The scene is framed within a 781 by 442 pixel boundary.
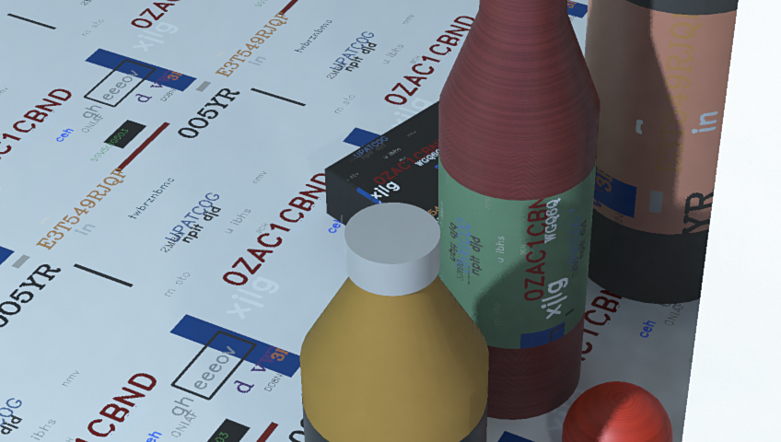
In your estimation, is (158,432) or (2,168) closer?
(158,432)

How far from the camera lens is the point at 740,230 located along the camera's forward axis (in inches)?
18.61

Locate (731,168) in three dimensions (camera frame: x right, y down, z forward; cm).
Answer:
(8.6, -1.3, 46.2)

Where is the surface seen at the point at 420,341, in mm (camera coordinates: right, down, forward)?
(9, 38, 574)

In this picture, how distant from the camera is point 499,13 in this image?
0.64m

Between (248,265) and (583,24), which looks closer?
(248,265)

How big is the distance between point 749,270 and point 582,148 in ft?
0.64

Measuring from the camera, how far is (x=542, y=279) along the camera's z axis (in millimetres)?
699

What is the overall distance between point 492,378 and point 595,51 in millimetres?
139

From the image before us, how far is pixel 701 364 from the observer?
0.51 metres

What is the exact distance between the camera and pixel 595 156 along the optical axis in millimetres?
687

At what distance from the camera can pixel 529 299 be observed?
70.4 centimetres

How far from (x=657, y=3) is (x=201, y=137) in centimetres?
27.8

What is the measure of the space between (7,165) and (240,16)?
16.6 cm

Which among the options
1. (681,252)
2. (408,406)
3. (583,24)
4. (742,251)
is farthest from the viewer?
(583,24)

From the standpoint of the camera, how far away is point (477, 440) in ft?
1.99

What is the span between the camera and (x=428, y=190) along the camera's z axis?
81.8cm
